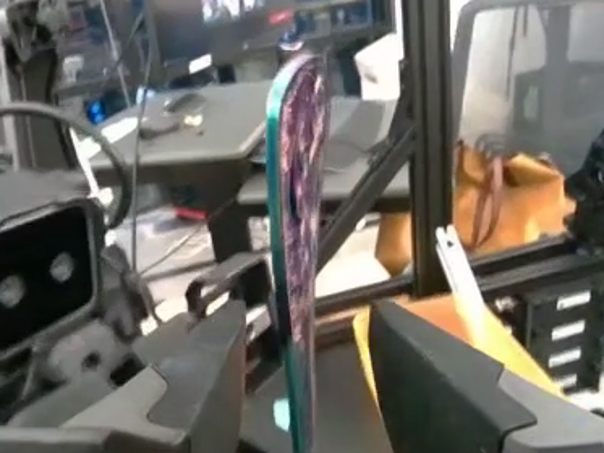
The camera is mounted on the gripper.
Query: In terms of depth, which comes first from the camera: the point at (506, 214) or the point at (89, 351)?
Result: point at (89, 351)
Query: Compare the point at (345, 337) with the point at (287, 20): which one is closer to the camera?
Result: point at (345, 337)
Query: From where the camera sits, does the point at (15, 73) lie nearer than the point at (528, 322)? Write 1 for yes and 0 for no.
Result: 1
